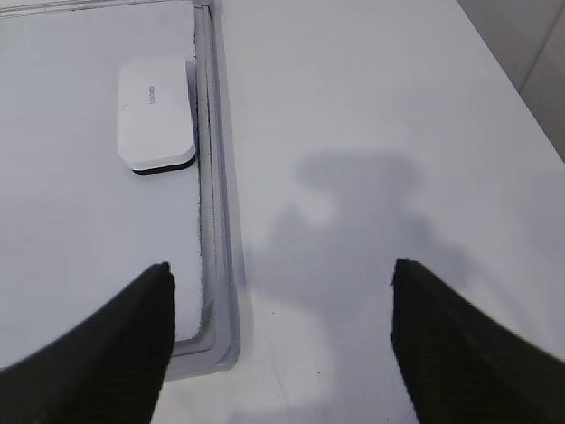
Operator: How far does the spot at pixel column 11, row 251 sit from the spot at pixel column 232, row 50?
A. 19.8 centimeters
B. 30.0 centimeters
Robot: B. 30.0 centimeters
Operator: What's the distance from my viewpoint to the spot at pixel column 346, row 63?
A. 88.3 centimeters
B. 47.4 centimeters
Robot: B. 47.4 centimeters
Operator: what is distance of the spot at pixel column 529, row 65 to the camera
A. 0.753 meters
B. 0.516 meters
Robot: B. 0.516 meters
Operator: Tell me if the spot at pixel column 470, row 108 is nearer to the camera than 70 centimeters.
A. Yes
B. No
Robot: A. Yes
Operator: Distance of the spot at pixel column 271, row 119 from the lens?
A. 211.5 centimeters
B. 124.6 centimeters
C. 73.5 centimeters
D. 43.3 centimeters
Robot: D. 43.3 centimeters
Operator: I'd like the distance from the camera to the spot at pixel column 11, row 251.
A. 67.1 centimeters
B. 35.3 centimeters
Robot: B. 35.3 centimeters
